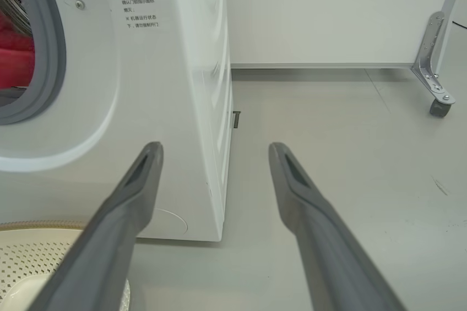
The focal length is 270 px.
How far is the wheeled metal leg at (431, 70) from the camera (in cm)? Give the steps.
Real size ≈ 24.2 cm
Edges: (426, 27), (437, 116)
Size in pixels = √((437 − 426)² + (116 − 27)²) = 90 px
Depth = focal length × real size ÷ size in pixels = 270 × 24.2 ÷ 90 = 72.6 cm
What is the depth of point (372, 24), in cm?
72.4
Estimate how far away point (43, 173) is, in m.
0.39
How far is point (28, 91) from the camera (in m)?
0.31
